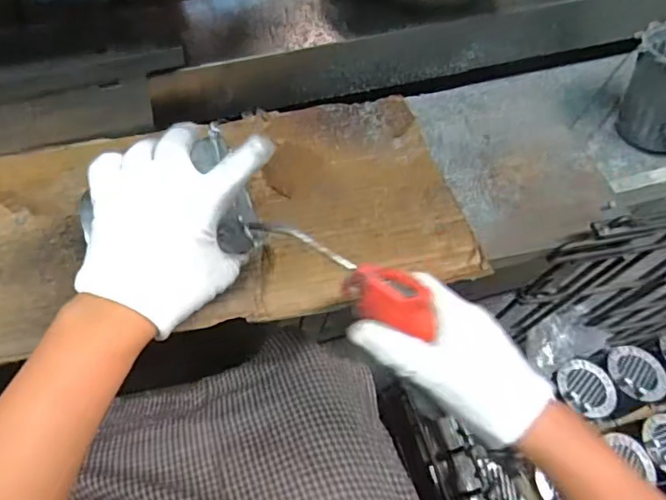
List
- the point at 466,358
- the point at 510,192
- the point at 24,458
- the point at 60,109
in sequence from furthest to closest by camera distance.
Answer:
the point at 510,192 > the point at 60,109 > the point at 466,358 > the point at 24,458

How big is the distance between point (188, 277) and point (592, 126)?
0.564 m

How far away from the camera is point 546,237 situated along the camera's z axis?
0.526 metres

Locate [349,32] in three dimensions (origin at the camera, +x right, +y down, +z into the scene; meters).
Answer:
(0.015, -0.226, 0.564)

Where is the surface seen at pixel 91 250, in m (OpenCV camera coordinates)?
(-0.158, 0.001, 0.341)

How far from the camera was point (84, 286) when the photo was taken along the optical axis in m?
0.330

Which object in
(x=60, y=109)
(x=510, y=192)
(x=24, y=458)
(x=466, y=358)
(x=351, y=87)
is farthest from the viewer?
(x=351, y=87)

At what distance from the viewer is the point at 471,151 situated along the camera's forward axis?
22.45 inches

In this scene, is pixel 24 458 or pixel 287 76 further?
pixel 287 76

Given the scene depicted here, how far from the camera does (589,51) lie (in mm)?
667

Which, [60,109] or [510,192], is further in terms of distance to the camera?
[510,192]

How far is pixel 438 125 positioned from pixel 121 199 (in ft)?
1.166

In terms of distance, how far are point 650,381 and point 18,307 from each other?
0.940 m

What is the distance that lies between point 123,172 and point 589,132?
1.873 feet

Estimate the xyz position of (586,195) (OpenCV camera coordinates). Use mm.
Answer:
(234, -54, 561)

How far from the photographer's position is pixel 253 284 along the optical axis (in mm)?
460

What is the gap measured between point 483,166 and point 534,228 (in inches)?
3.00

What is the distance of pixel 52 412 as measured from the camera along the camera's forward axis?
0.288 m

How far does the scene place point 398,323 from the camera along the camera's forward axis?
38.6 cm

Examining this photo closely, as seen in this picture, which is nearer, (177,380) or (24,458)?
(24,458)

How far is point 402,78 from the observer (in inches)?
24.89

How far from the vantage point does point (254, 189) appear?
503 millimetres

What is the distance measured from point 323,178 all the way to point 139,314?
0.243 metres
